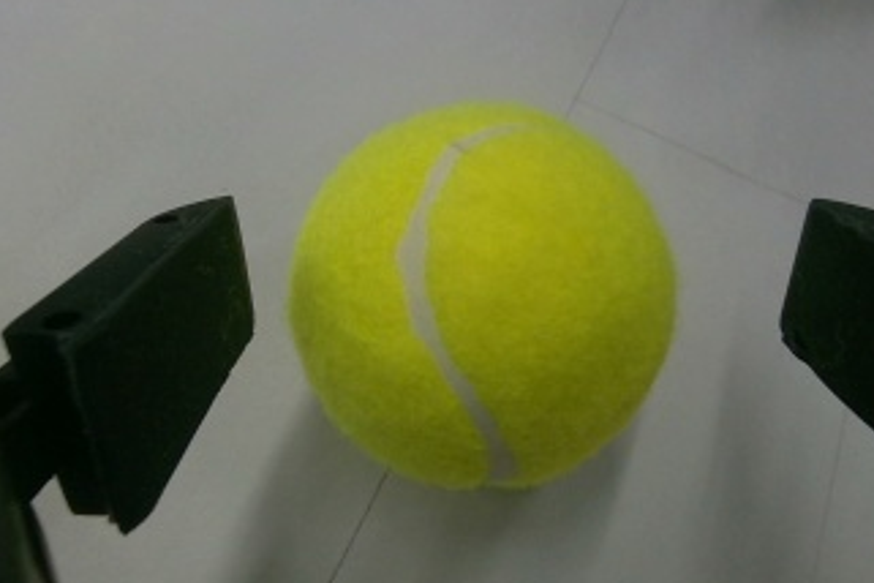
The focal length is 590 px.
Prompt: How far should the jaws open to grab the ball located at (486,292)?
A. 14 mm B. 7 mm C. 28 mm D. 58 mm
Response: D

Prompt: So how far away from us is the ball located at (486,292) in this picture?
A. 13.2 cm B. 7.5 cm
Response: B

